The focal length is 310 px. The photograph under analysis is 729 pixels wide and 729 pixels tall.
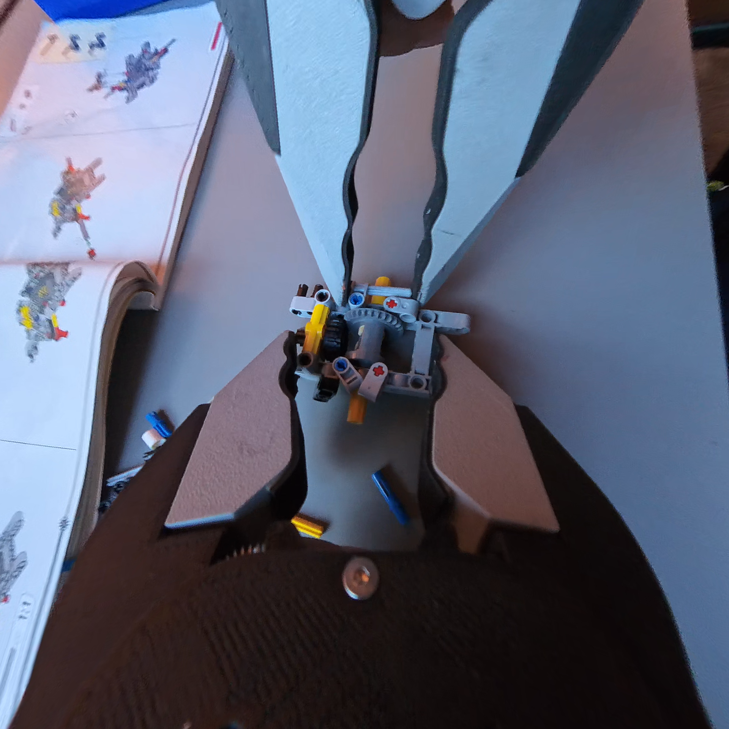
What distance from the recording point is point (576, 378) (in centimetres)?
13.9

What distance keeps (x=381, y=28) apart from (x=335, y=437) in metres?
0.158

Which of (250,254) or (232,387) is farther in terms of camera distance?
(250,254)

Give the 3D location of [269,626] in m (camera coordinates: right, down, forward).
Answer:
(-0.014, 0.038, 0.045)

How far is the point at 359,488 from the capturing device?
0.141 m

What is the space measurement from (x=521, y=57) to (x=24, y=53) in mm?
465

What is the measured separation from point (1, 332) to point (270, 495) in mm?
206

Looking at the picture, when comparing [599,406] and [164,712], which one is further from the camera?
[599,406]

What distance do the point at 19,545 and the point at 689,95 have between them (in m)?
0.417

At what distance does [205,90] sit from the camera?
22.5cm

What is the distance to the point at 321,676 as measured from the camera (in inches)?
1.59

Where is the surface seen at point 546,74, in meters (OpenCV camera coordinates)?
(0.045, -0.071, 0.075)

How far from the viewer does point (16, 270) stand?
0.556 ft

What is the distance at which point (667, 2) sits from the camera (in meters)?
0.187

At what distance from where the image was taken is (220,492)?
0.219 feet

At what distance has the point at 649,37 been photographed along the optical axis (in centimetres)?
18.2

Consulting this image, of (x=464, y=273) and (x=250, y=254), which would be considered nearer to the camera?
(x=464, y=273)
